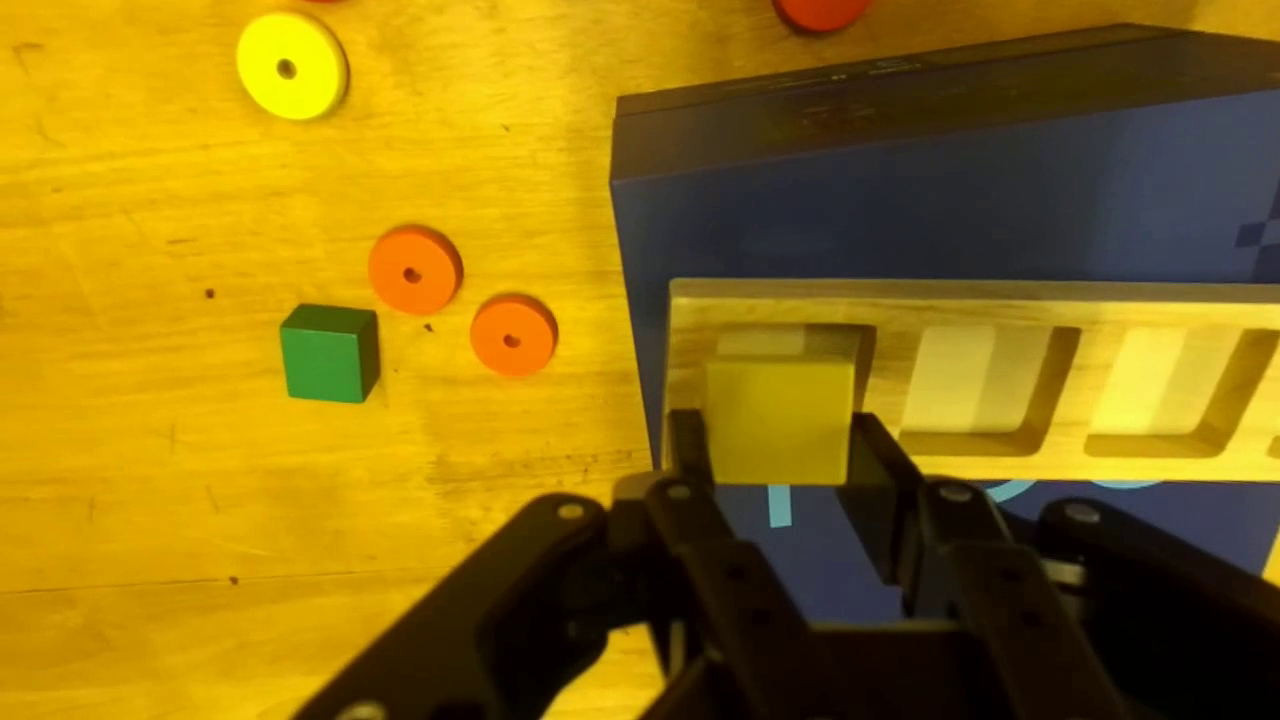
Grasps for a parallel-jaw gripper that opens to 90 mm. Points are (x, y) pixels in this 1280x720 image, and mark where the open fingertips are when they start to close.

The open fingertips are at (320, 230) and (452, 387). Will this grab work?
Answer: No

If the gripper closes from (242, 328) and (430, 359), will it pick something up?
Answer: Yes

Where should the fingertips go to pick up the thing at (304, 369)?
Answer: [[273, 341], [401, 351]]

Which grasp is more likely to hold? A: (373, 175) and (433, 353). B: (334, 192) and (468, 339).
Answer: A

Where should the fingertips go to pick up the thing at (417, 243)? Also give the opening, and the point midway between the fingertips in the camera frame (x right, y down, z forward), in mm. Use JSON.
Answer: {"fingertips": [[397, 196], [432, 333]], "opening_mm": 61, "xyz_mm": [-95, -40, 307]}

